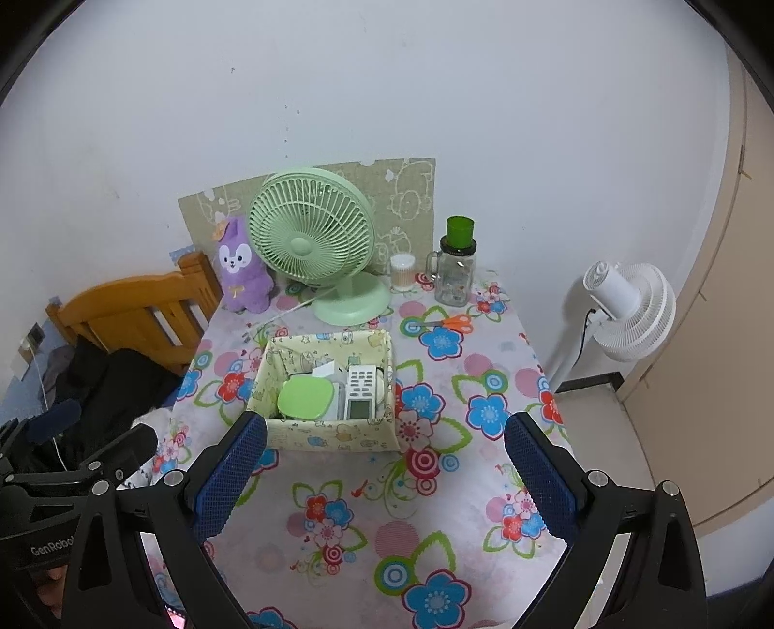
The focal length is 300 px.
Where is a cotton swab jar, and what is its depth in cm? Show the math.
Location: (402, 271)
Edge pixels: (402, 252), (402, 291)
Apparent span = 291 - 252 = 39 px
Real span ≈ 8.7 cm
Distance from the camera = focal length * real span / apparent span = 300 * 8.7 / 39 = 66.9 cm
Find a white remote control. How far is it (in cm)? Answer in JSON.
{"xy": [362, 392], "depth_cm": 43.8}
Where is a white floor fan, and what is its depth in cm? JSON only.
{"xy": [629, 309], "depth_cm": 57.8}
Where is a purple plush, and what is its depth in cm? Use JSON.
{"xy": [240, 269], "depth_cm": 59.0}
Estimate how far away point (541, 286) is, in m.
0.780
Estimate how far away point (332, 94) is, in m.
0.430
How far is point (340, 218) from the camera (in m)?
0.401
